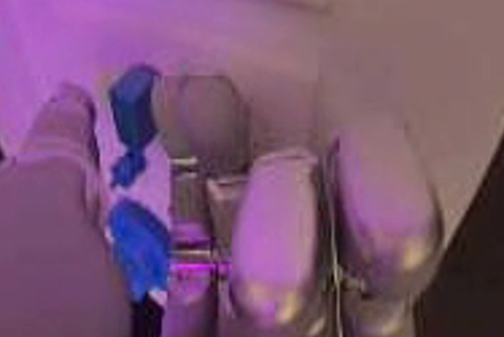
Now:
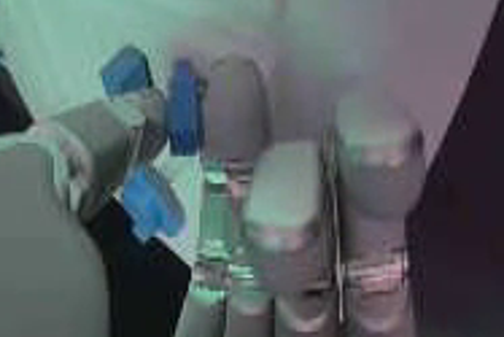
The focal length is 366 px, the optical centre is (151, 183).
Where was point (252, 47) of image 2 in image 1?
[289, 55]
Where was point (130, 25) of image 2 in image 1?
[143, 41]
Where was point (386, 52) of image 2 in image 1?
[451, 44]
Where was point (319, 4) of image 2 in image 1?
out of view
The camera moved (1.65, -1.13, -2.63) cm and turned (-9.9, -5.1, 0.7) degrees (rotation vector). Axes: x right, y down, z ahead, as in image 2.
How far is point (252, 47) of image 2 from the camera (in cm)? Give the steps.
Match in image 1: (289, 55)
Lens distortion: too large to triangulate
Depth ≈ 11.3 cm
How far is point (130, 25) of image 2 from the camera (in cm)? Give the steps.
Match in image 1: (143, 41)
Lens distortion: too large to triangulate
Depth ≈ 15.1 cm
